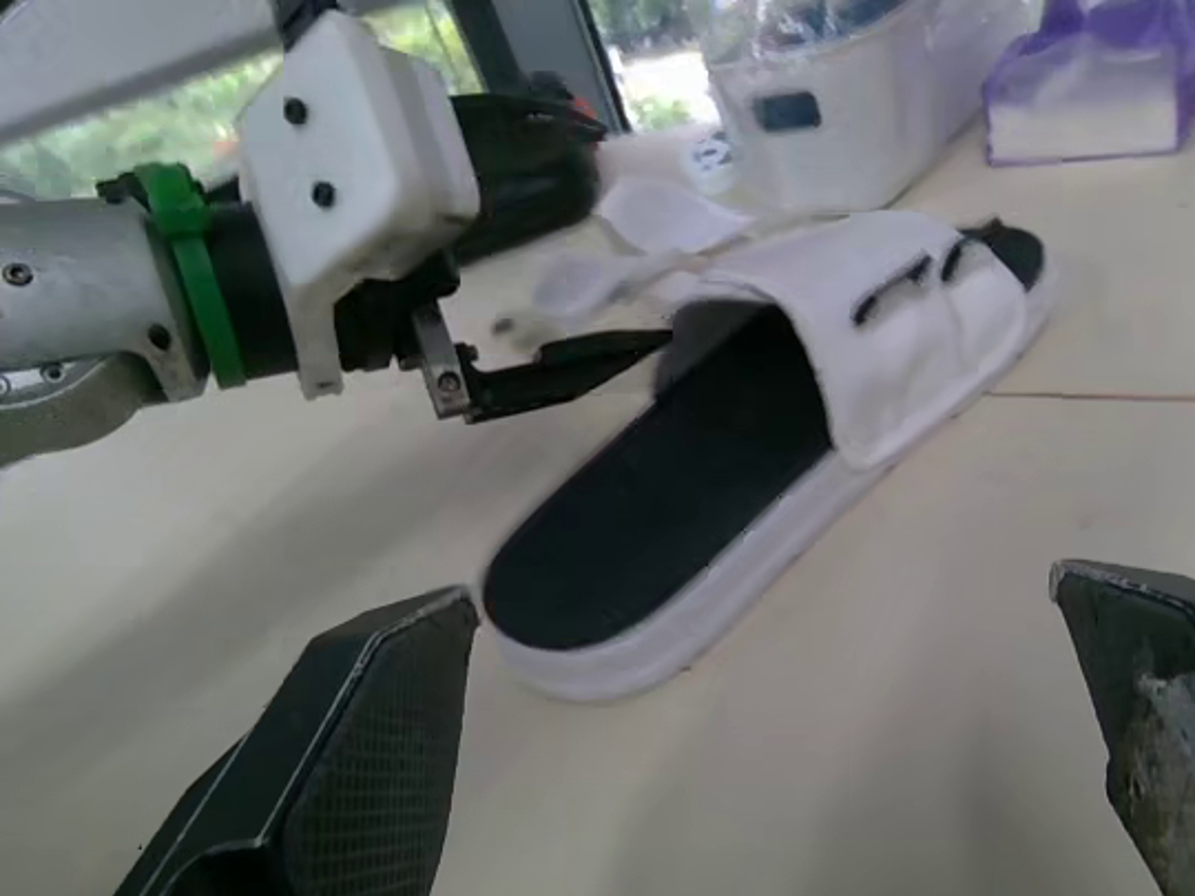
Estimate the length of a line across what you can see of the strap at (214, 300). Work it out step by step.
Actual size ≈ 5.7 cm
Edge pixels: (161, 165), (245, 379)
Size in pixels = √((245 - 161)² + (379 - 165)²) = 230 px
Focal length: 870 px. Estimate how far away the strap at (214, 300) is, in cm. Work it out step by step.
Distance = focal length · actual size / size in pixels = 870 · 5.7 / 230 = 21.6 cm
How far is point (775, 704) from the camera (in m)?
0.211
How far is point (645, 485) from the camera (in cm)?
26.3
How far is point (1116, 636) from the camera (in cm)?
8.8
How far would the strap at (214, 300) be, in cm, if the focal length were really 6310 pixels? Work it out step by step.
Distance = focal length · actual size / size in pixels = 6310 · 5.7 / 230 = 156.4 cm
